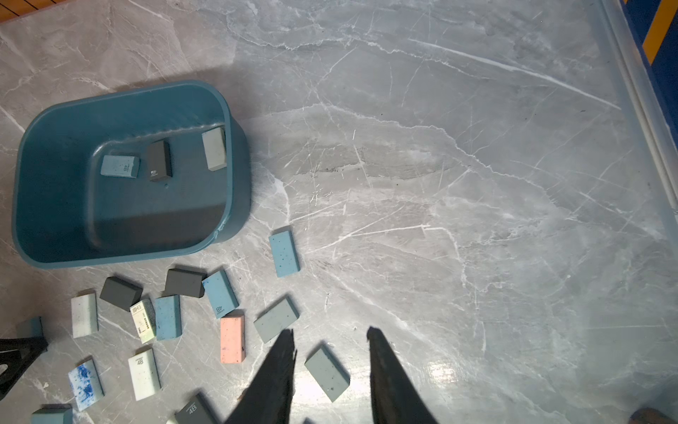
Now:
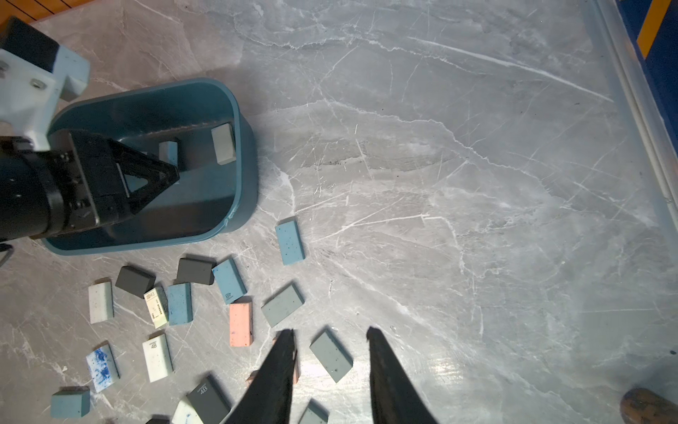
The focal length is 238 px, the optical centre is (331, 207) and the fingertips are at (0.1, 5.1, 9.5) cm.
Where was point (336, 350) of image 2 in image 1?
[332, 367]
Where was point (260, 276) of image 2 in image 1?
[253, 288]
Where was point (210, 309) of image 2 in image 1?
[200, 323]
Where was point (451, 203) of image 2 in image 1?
[453, 213]
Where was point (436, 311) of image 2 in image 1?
[437, 327]
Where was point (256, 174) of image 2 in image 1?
[249, 181]
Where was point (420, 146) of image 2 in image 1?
[420, 153]
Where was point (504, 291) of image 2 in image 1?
[507, 306]
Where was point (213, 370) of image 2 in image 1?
[203, 387]
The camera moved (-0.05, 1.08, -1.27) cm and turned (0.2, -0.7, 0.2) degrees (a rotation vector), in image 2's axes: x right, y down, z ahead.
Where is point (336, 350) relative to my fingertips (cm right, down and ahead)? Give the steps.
In image 1: (332, 367)
Lens distortion: small
Without the rotation = (332, 367) rotated by (-0.2, 0.7, -0.2) degrees = (335, 368)
Shift in y = 368 - 350 = 18 px
Pixels from centre = 368 - 207 = 161 px
Depth = (focal length × move down - pixels from centre × move ahead) / shift = (238 × 1.08 - 161 × (-1.27)) / 18 = (257.04 - (-204.47)) / 18 = 461.51 / 18 = 25.6 cm
Right of the camera ≈ 0.5 cm
Down from the camera ≈ 14.4 cm
From the fingertips = (right, down, depth) - fingertips = (0.5, 14.4, 25.6) - (0.1, 5.1, 9.5) = (0.4, 9.3, 16.1) cm
Is that point where the fingertips would close? no
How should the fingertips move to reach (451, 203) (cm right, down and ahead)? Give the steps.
In image 1: (453, 213)
Lens distortion: small
Without the rotation = (453, 213) rotated by (-0.2, 0.7, -0.2) degrees = (457, 213)
Shift in y = 213 - 203 = 10 px
Pixels from centre = 213 - 207 = 6 px
Depth = (focal length × move down - pixels from centre × move ahead) / shift = (238 × 1.08 - 6 × (-1.27)) / 10 = (257.04 - (-7.62)) / 10 = 264.66 / 10 = 26.5 cm
Right of the camera = (x - centre x) × depth / focal length = (451 - 331) × 26.5 / 238 = 13.4 cm
Down from the camera = (y - centre y) × depth / focal length = (203 - 207) × 26.5 / 238 = -0.4 cm
From the fingertips = (right, down, depth) - fingertips = (13.4, -0.4, 26.5) - (0.1, 5.1, 9.5) = (13.3, -5.5, 17.0) cm
Is that point where the fingertips would close? no
